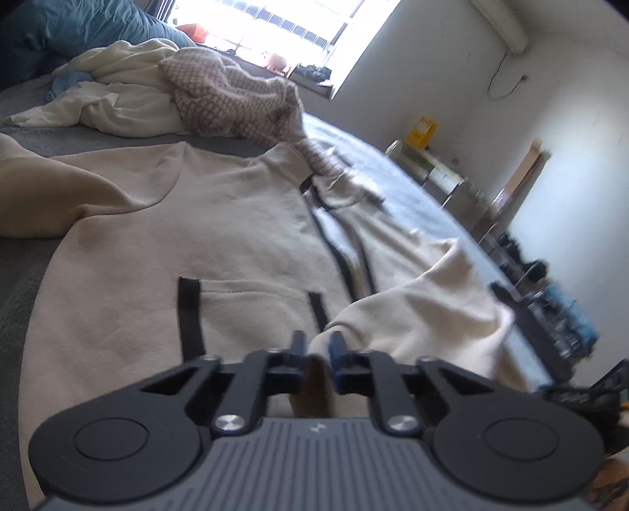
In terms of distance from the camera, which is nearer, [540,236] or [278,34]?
[540,236]

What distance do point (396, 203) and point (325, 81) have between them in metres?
1.92

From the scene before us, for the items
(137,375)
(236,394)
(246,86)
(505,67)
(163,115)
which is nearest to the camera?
(236,394)

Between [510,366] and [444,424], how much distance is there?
37.5 cm

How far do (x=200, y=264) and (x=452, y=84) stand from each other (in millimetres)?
2693

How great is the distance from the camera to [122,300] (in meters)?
0.14

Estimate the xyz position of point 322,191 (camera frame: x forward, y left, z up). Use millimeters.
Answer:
(463, -8, 124)

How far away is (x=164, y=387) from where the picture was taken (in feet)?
0.25

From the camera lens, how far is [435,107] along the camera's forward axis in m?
2.09

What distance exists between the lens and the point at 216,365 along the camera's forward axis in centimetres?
9.1

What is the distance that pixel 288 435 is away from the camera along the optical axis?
0.06 meters

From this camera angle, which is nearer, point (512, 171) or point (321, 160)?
point (321, 160)

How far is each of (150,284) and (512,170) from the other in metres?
2.43

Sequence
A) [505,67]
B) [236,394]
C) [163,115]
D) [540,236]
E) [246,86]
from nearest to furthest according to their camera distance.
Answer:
[236,394], [163,115], [246,86], [540,236], [505,67]

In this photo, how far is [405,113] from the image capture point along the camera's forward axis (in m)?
2.10

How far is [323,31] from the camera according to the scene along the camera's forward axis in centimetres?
210.6

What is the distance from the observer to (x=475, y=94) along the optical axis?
2061 mm

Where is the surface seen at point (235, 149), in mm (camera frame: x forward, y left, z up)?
(463, 140, 205)

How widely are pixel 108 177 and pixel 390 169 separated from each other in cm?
118.6

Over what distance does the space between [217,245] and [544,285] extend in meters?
1.99

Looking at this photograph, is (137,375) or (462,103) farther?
(462,103)

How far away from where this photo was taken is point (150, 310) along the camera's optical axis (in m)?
0.15

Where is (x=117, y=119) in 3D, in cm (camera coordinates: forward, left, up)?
(29.1, 26.9, 20.2)
